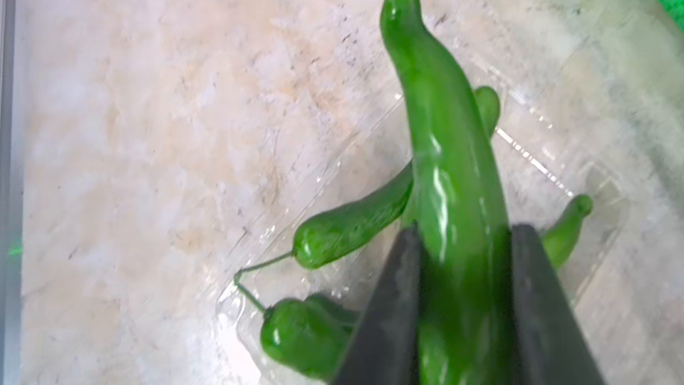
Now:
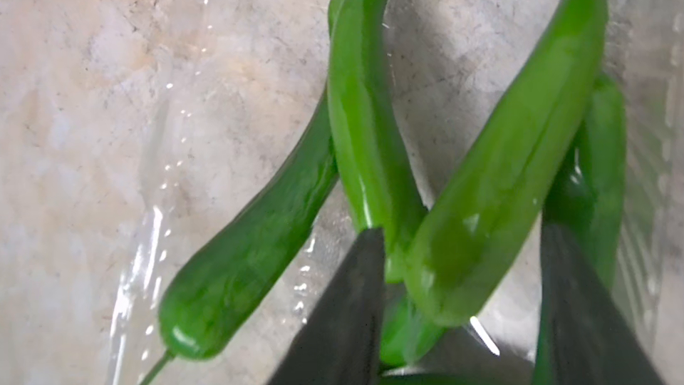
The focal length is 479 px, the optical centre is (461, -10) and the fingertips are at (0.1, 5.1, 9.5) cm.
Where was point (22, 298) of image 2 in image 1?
[120, 191]
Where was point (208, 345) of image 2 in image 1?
[317, 261]
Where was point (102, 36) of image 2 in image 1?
[267, 58]
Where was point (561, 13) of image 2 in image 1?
[559, 224]
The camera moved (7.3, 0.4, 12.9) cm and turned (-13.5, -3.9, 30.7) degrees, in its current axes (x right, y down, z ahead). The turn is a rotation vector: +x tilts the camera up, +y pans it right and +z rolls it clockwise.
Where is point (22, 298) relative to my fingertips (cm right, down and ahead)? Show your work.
Same point in image 1: (120, 191)
Lens distortion: small
With the camera's turn undone = (120, 191) rotated by (13.5, 3.9, -30.7) degrees = (297, 184)
Disparity in x = 297 − 22 = 275 px
Pixels from centre = 297 − 461 = -164 px
Depth = (focal length × move right − pixels from centre × move ahead) / disparity = (479 × 7.3 − (-164) × 12.9) / 275 = (3496.7 − (-2115.6)) / 275 = 5612.3 / 275 = 20.4 cm
Right of the camera ≈ -18.7 cm
Down from the camera ≈ 12.3 cm
Offset = (right, down, depth) − fingertips = (-18.7, 12.3, 20.4) − (0.1, 5.1, 9.5) = (-18.8, 7.2, 10.9) cm
Would closing now pinch that exact spot? no
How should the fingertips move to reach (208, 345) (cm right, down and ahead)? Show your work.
Same point in image 1: (317, 261)
Lens distortion: small
With the camera's turn undone = (317, 261) rotated by (13.5, 3.9, -30.7) degrees = (476, 152)
Disparity in x = 476 − 208 = 268 px
Pixels from centre = 476 − 461 = 15 px
Depth = (focal length × move right − pixels from centre × move ahead) / disparity = (479 × 7.3 − 15 × 12.9) / 268 = (3496.7 − 193.5) / 268 = 3303.2 / 268 = 12.3 cm
Right of the camera ≈ -6.5 cm
Down from the camera ≈ 8.5 cm
Offset = (right, down, depth) − fingertips = (-6.5, 8.5, 12.3) − (0.1, 5.1, 9.5) = (-6.6, 3.4, 2.8) cm
Would closing now pinch that exact spot? no
